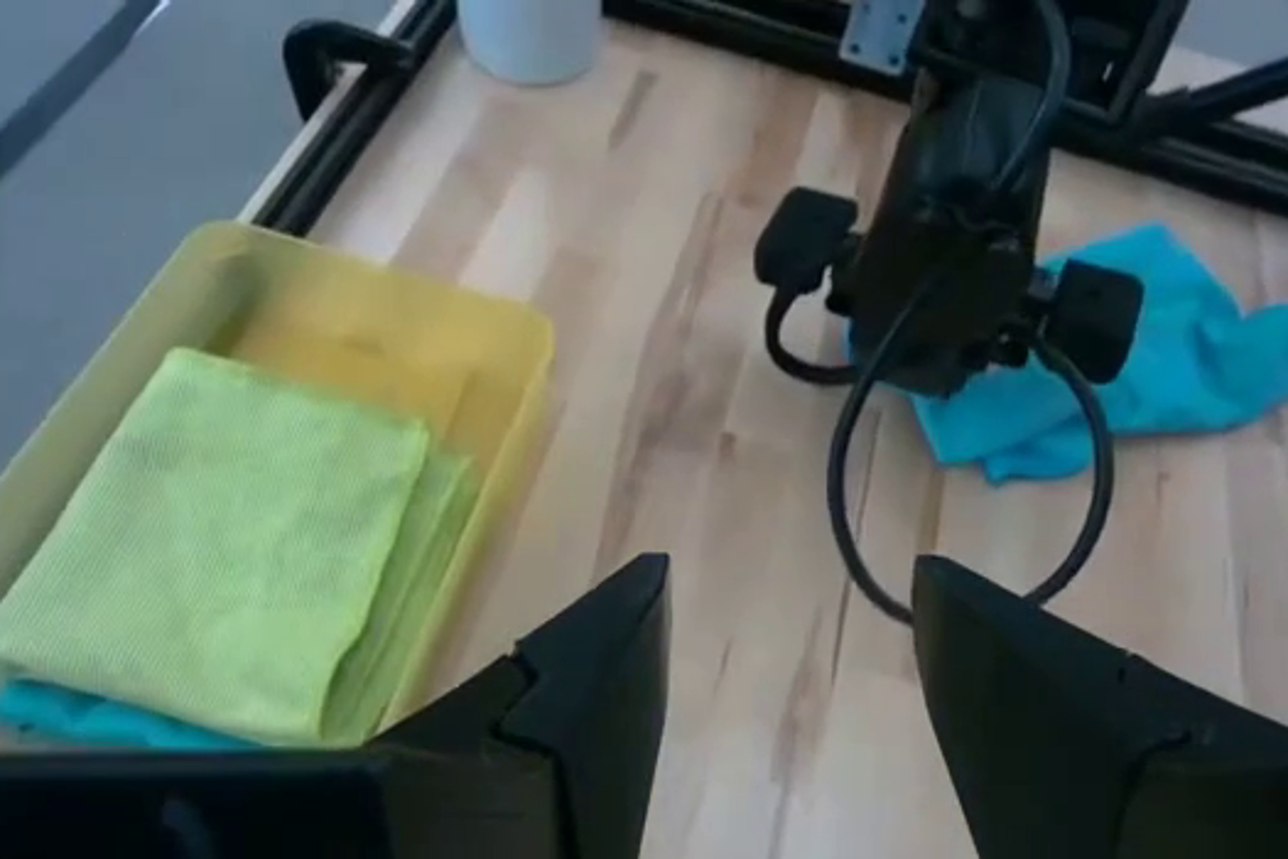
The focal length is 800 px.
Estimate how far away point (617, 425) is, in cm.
44.6
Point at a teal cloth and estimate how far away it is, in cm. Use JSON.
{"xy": [57, 712], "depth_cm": 30.6}
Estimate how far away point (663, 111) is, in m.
0.567
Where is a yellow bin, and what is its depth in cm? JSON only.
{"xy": [361, 330], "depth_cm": 43.8}
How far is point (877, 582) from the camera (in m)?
0.424
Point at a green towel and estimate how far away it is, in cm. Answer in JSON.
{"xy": [187, 602], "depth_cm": 32.0}
